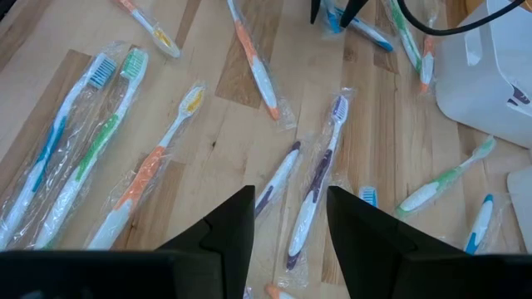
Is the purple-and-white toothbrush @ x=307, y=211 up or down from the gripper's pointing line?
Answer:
In the gripper's frame, pointing straight at the purple-and-white toothbrush @ x=307, y=211 requires the gripper to move down.
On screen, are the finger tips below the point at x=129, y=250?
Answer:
No.
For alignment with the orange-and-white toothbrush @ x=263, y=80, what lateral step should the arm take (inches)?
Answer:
The lateral offset of the orange-and-white toothbrush @ x=263, y=80 from the gripper fingertips is 0.5in left.
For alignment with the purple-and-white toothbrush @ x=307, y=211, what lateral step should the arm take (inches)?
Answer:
The lateral offset of the purple-and-white toothbrush @ x=307, y=211 from the gripper fingertips is 1.1in right.
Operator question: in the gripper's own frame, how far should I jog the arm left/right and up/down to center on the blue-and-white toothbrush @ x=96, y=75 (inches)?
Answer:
The alignment correction needed for the blue-and-white toothbrush @ x=96, y=75 in the tool frame is 6.1in left and 1.4in up.
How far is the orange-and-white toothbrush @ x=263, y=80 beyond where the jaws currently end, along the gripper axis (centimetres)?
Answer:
Projected onto the approach axis, the distance from the fingertips to the orange-and-white toothbrush @ x=263, y=80 comes to 18.8cm.
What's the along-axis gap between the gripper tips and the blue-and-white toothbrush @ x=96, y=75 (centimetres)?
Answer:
To be level with the blue-and-white toothbrush @ x=96, y=75, the gripper must still advance 13.8cm.
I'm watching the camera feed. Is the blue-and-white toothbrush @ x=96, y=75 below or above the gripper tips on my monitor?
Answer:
The blue-and-white toothbrush @ x=96, y=75 appears above the gripper tips in the frame.
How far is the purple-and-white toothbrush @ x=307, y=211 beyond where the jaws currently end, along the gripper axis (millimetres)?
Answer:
The axial distance from the jaws to the purple-and-white toothbrush @ x=307, y=211 is 116mm.
